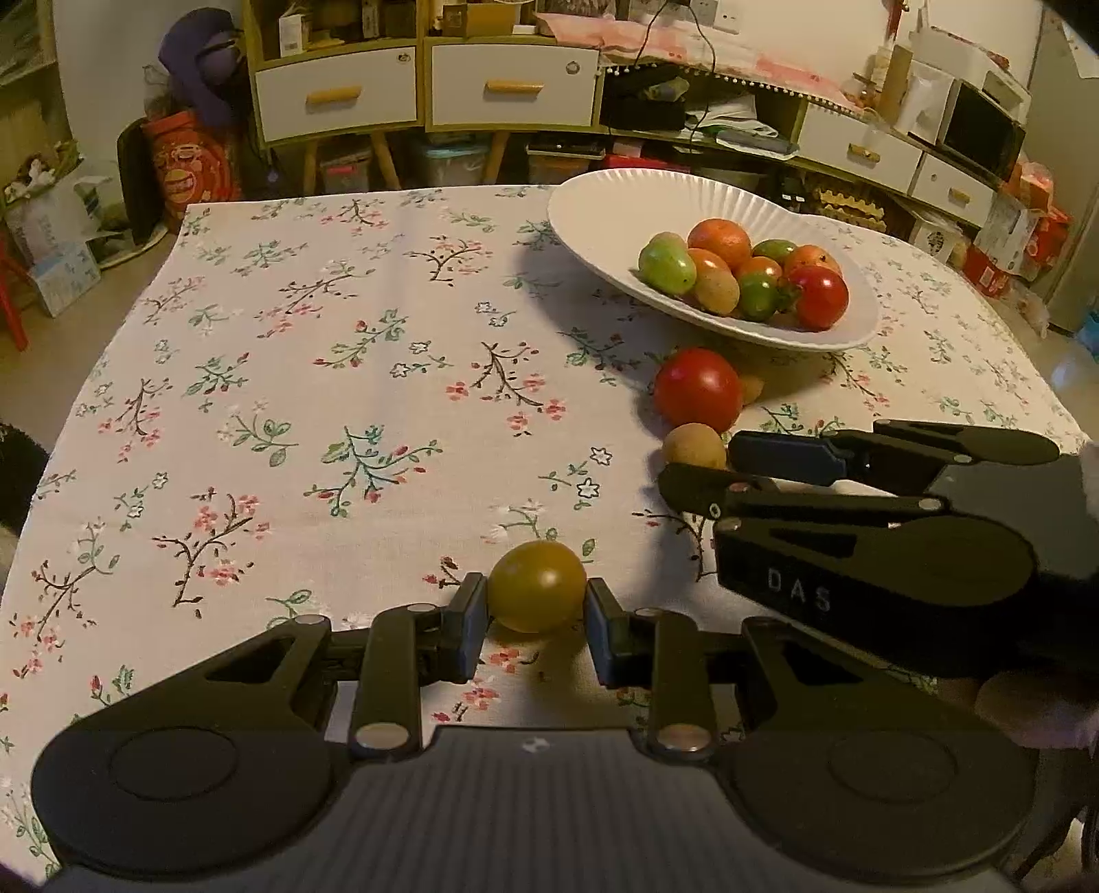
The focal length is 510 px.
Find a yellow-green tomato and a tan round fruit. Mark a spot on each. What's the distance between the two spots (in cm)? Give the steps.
Yellow-green tomato: pixel (536, 587), depth ≈ 14.2 cm
Tan round fruit: pixel (692, 444), depth ≈ 19.2 cm
Gap across the image ≈ 7.5 cm
Depth gap = 19.2 − 14.2 = 5.0 cm
Straight-line distance = √(gap across the image² + depth gap²) = √(7.5² + 5.0²) = 9.0 cm
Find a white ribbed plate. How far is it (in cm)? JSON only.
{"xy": [604, 215], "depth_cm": 29.3}
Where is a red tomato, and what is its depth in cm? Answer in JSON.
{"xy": [696, 385], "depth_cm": 20.2}
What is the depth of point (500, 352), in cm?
24.6
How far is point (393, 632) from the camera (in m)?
0.092
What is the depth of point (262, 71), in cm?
71.4
